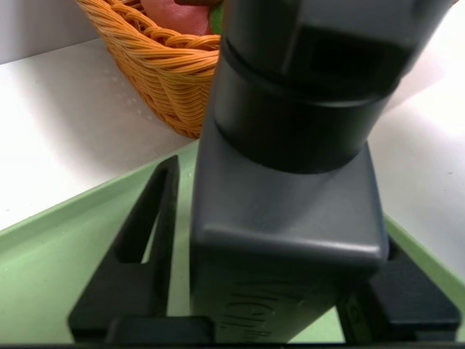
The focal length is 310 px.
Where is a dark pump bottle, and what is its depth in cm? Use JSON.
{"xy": [290, 245], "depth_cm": 5.5}
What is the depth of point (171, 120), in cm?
20.0
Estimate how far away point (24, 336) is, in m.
0.13
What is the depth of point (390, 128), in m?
0.23
